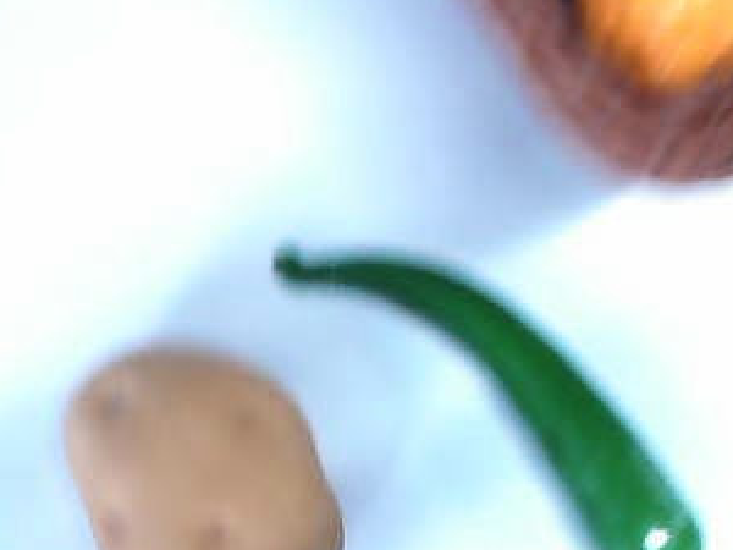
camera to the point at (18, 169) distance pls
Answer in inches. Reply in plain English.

Close to 15 in.

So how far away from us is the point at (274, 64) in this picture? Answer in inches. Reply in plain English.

I'd estimate 15 in.

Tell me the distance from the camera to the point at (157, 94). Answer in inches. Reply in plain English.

Approximately 15 in.

